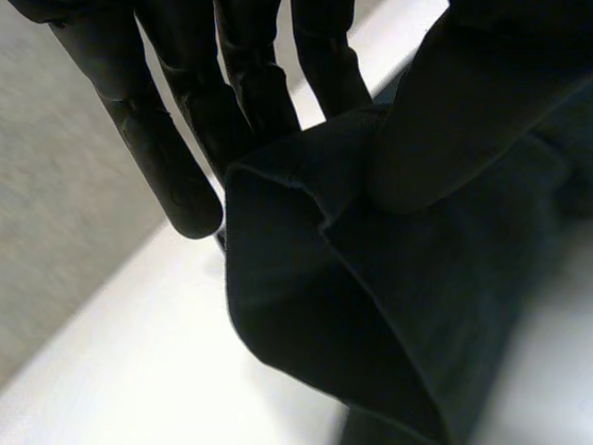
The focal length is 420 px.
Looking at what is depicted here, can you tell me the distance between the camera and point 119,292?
26.55 inches

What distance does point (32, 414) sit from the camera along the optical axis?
0.547m

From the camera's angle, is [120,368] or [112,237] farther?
[112,237]

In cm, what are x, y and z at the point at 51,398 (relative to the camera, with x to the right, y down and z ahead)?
(-32.0, 23.1, 54.5)

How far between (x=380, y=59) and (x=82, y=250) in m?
0.597

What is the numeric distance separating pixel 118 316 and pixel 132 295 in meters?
0.038

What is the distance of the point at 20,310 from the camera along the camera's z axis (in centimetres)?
68.4

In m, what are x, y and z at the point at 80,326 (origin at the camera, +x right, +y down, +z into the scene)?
(-0.348, 0.167, 0.675)

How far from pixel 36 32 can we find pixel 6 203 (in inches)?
10.52

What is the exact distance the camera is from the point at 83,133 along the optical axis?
2.288 feet

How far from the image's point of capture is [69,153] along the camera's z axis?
69.1 cm

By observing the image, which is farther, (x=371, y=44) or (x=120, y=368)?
(x=371, y=44)

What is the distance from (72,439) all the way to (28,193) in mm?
403

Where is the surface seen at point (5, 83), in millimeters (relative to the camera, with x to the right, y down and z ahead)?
(-436, -209, 636)

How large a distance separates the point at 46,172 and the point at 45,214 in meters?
0.067

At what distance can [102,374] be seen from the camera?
50.8 cm

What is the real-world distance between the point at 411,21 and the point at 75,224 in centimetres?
67.6

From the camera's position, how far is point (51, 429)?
1.594 feet

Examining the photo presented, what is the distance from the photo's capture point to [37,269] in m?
0.689

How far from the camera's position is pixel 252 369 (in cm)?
35.8
